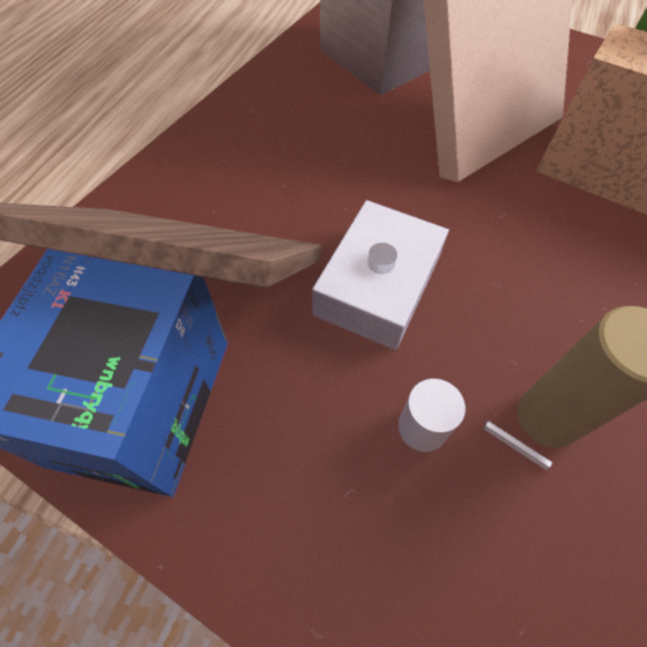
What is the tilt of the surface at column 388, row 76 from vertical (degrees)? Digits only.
0
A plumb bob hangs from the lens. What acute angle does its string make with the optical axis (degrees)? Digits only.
30
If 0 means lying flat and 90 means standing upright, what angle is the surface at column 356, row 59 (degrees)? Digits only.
90
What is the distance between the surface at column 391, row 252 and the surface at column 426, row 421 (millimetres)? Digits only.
90
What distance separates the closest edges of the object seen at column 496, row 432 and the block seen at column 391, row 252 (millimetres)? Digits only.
57
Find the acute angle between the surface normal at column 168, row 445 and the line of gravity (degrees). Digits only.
90
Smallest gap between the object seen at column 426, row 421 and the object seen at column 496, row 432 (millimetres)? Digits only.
17
